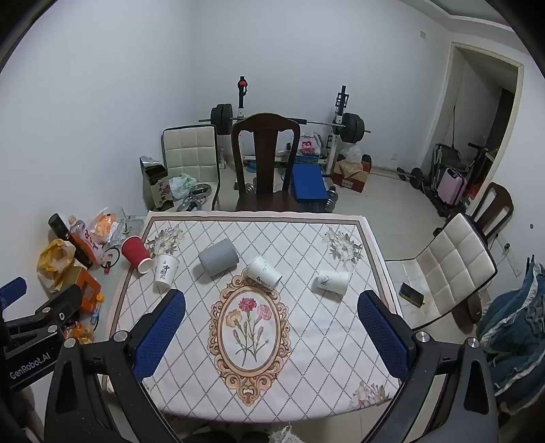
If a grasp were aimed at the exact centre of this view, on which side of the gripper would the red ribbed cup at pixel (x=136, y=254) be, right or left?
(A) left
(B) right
(A)

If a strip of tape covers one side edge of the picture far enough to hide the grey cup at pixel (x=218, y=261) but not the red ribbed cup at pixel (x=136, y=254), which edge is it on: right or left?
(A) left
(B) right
(B)

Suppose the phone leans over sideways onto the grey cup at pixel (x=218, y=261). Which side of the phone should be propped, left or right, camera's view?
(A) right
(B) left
(B)

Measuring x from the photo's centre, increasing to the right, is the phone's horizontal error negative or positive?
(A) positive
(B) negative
(A)

